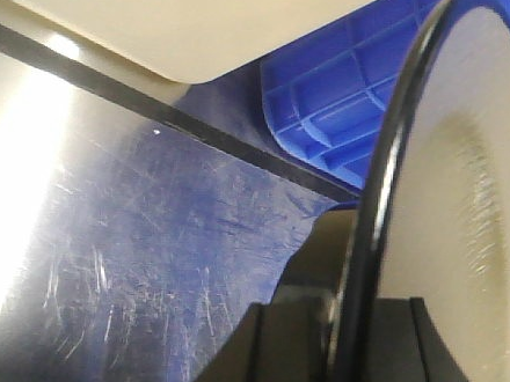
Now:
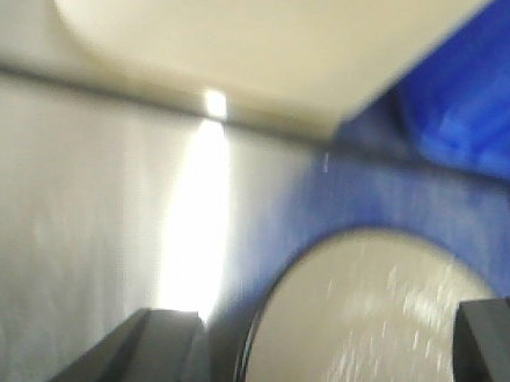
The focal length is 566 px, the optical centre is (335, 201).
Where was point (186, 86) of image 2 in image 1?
out of view
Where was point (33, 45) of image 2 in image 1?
out of view
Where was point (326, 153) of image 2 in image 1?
[160, 122]
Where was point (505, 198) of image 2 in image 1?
hidden
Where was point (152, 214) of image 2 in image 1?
out of view
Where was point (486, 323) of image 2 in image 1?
on the gripper
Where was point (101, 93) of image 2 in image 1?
out of view
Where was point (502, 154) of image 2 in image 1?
[358, 168]
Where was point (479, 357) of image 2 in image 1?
on the gripper
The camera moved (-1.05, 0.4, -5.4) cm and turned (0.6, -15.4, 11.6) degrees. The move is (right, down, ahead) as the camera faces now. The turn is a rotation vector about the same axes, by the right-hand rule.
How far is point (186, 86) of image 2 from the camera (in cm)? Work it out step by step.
Same point in image 1: out of view, so can't triangulate
Estimated depth ≈ 34.6 cm
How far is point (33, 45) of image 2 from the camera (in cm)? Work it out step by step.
Same point in image 1: out of view, so can't triangulate
Estimated depth ≈ 29.8 cm
